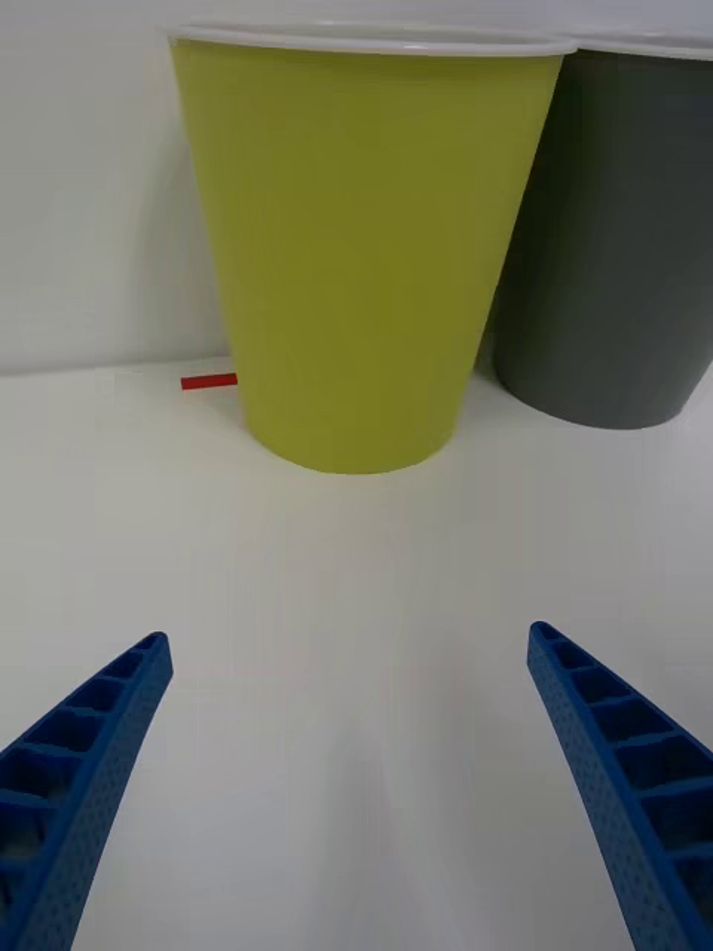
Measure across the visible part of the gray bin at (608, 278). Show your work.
True size ≈ 23.3 cm
Opposite edges: (603, 52), (603, 427)
Size in the image = 427 - 52 = 375 px
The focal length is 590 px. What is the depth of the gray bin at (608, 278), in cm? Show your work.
Depth = focal length * true size / size in the image = 590 * 23.3 / 375 = 36.7 cm
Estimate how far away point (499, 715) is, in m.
0.253
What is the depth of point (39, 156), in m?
0.380
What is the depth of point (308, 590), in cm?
30.6
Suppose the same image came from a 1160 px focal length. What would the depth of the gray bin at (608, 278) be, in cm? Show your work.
Depth = focal length * true size / size in the image = 1160 * 23.3 / 375 = 72.1 cm
